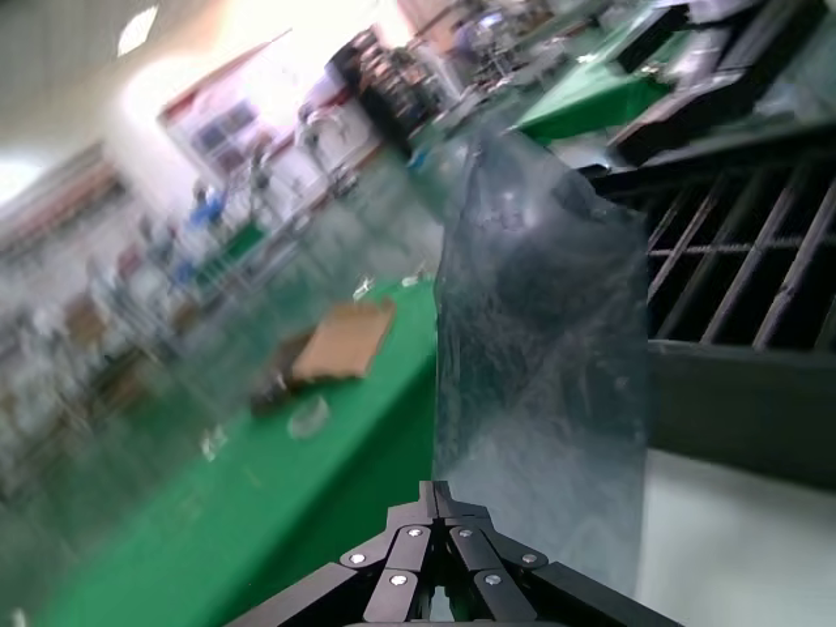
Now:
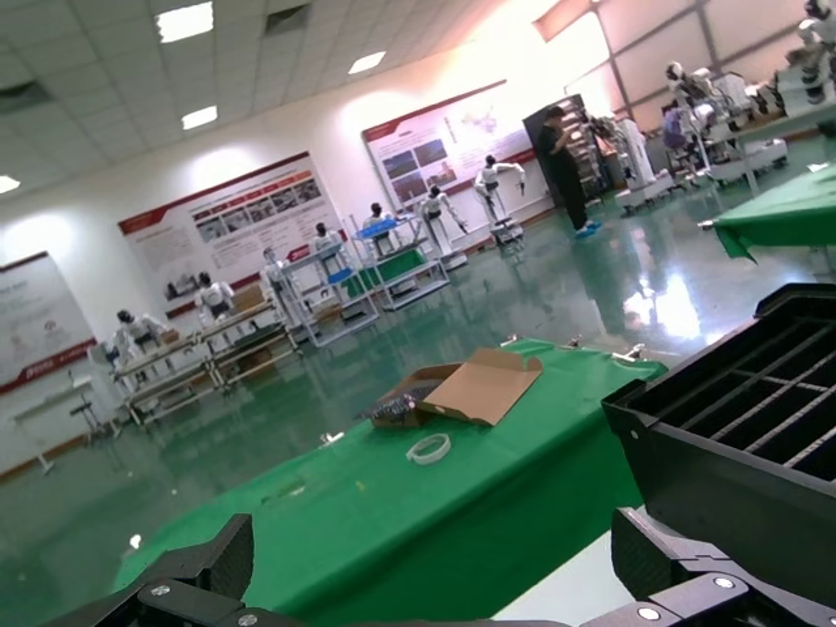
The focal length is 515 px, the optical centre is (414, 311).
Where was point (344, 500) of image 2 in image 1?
[238, 496]
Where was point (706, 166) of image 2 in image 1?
[503, 75]
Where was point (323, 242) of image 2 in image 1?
[150, 242]
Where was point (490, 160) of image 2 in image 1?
[302, 113]
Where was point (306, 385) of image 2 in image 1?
[182, 394]
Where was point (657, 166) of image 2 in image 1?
[461, 85]
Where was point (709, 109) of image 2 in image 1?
[491, 20]
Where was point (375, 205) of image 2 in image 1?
[196, 189]
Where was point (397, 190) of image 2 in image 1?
[214, 166]
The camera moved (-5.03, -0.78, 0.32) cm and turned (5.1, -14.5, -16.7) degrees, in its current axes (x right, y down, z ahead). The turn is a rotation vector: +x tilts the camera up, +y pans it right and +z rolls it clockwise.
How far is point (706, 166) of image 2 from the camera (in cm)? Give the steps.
Same point in image 1: (503, 75)
Lens distortion: small
With the camera's turn undone = (503, 75) rotated by (-5.1, 14.5, 16.7) degrees = (703, 165)
Shift in x = 703 - 706 = -3 px, too small to triangulate
Estimated depth ≈ 608.2 cm
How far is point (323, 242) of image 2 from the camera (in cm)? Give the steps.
Same point in image 1: (150, 242)
Lens distortion: small
With the camera's turn undone = (150, 242) rotated by (-5.1, 14.5, 16.7) degrees = (320, 244)
Shift in x = 320 - 323 = -3 px, too small to triangulate
Estimated depth ≈ 696.2 cm
